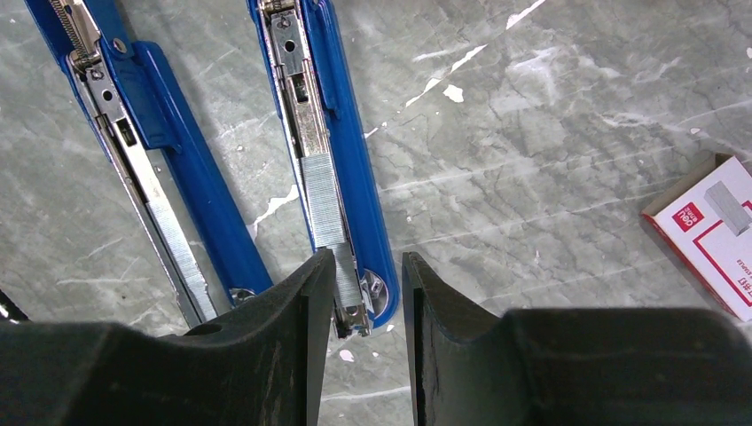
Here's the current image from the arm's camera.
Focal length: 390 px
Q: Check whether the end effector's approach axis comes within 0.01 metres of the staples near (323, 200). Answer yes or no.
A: no
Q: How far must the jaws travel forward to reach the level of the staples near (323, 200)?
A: Around 0.8 inches forward.
